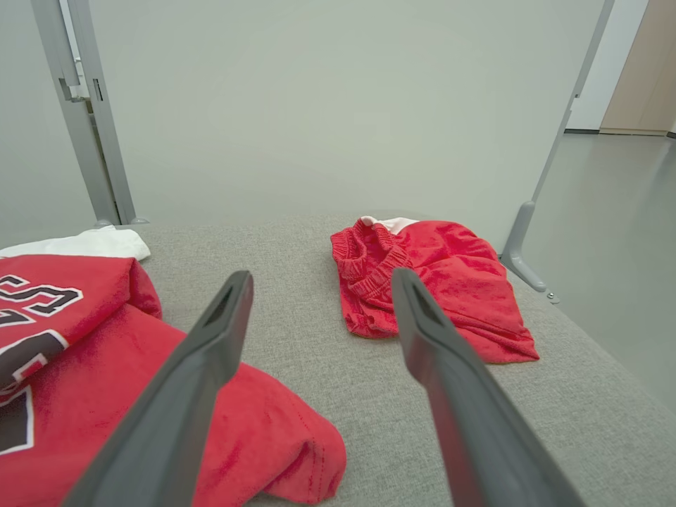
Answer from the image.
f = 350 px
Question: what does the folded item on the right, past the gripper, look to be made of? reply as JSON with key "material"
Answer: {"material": "fabric"}

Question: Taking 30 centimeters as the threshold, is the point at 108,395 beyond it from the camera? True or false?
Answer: false

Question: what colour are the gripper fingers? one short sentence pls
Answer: The gripper fingers are grey.

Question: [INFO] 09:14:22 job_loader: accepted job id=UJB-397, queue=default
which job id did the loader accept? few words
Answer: Job UJB-397

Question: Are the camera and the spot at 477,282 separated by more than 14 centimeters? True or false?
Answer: true

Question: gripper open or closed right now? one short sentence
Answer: The gripper is open.

